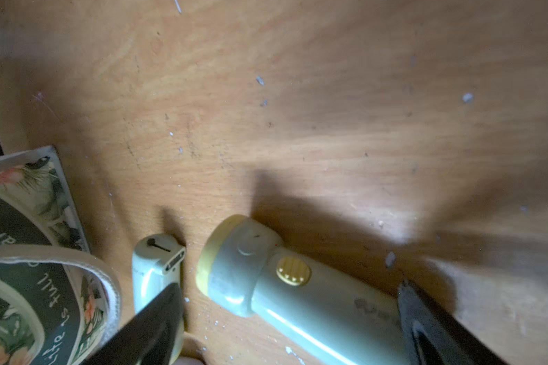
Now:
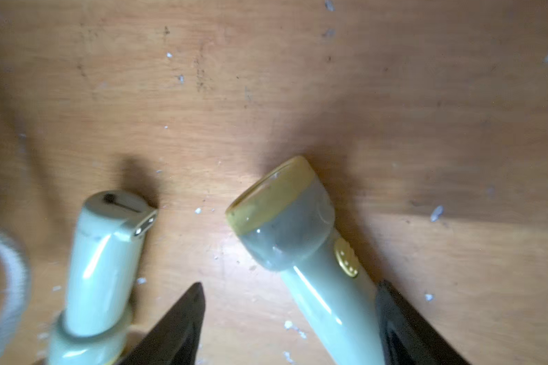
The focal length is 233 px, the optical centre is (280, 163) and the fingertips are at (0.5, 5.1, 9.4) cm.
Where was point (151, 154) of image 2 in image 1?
[174, 205]
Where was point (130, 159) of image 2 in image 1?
[164, 209]
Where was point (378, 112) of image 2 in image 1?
[317, 165]
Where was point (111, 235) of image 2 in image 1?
[151, 270]
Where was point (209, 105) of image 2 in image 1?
[200, 167]
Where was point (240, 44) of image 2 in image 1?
[209, 120]
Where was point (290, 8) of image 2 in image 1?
[234, 87]
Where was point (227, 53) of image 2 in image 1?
[203, 128]
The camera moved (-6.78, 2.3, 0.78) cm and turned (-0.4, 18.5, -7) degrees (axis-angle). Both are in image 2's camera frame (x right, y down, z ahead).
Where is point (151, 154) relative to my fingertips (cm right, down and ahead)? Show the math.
Same point in image 1: (174, 205)
Lens distortion: small
Corrected for the turn = (174, 205) rotated by (0.4, -18.5, 7) degrees = (57, 192)
Disparity in x = 57 - 151 = -94 px
Pixels from centre = 57 - 280 = -223 px
Depth = (focal length × move right - pixels from centre × move ahead) / disparity = (233 × (-6.78) - (-223) × 0.78) / (-94) = (-1579.74 - (-173.94)) / (-94) = -1405.8 / (-94) = 15.0 cm
Right of the camera = (x - centre x) × depth / focal length = (151 - 280) × 15.0 / 233 = -8.3 cm
Down from the camera = (y - centre y) × depth / focal length = (154 - 163) × 15.0 / 233 = -0.6 cm
Offset = (right, down, depth) - fingertips = (-8.3, -0.6, 15.0) - (0.5, 5.1, 9.4) = (-8.8, -5.7, 5.6) cm
Would the fingertips close on that exact spot? no
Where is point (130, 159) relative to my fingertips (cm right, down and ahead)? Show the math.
Same point in image 1: (164, 209)
Lens distortion: small
Corrected for the turn = (164, 209) rotated by (0.4, -18.5, 7) degrees = (41, 196)
Disparity in x = 41 - 130 = -89 px
Pixels from centre = 41 - 280 = -239 px
Depth = (focal length × move right - pixels from centre × move ahead) / disparity = (233 × (-6.78) - (-239) × 0.78) / (-89) = (-1579.74 - (-186.42)) / (-89) = -1393.32 / (-89) = 15.7 cm
Right of the camera = (x - centre x) × depth / focal length = (130 - 280) × 15.7 / 233 = -10.1 cm
Down from the camera = (y - centre y) × depth / focal length = (159 - 163) × 15.7 / 233 = -0.3 cm
Offset = (right, down, depth) - fingertips = (-10.1, -0.3, 15.7) - (0.5, 5.1, 9.4) = (-10.6, -5.4, 6.3) cm
Would the fingertips close on that exact spot? no
